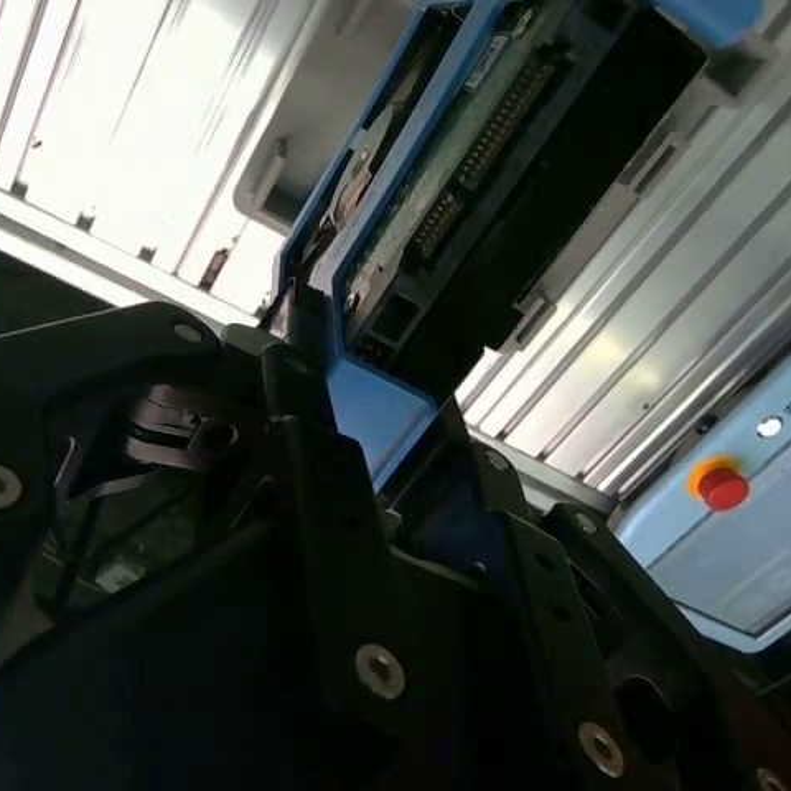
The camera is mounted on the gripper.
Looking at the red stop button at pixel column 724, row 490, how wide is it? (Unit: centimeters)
3.1
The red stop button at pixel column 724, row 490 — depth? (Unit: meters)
0.437
